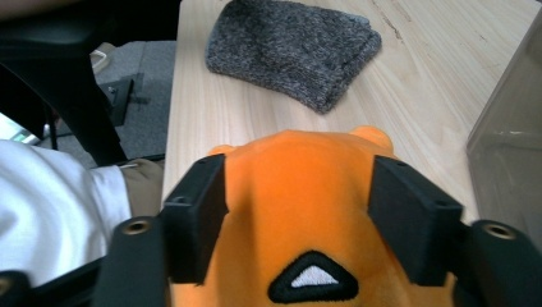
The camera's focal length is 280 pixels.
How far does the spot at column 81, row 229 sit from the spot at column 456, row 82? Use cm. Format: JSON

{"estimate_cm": 38.7}

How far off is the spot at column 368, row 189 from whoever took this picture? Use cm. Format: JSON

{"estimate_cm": 9.6}

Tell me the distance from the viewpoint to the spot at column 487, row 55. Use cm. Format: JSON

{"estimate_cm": 28.4}

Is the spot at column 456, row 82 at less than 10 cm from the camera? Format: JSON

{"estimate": false}

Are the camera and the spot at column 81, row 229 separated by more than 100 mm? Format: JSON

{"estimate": true}

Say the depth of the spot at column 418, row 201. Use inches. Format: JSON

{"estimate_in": 2.7}

